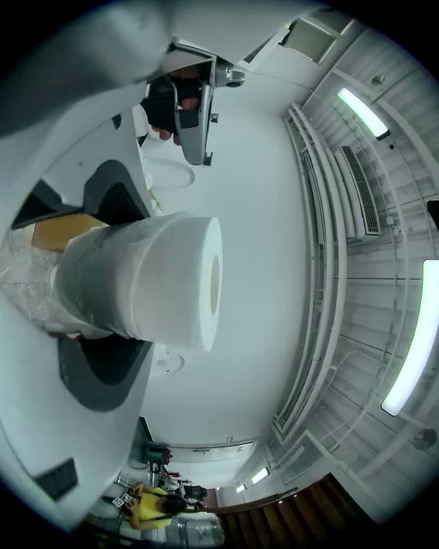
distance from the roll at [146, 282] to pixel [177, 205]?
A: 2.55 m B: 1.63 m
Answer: B: 1.63 m
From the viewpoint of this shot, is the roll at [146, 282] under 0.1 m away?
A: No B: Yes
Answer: B: Yes
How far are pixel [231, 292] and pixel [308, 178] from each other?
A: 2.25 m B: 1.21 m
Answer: A: 2.25 m
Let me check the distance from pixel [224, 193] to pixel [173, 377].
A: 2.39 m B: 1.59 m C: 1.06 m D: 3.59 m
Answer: A: 2.39 m
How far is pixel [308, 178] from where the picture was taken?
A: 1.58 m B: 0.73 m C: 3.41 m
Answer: A: 1.58 m
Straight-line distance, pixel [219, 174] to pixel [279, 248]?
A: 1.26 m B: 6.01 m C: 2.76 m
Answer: A: 1.26 m
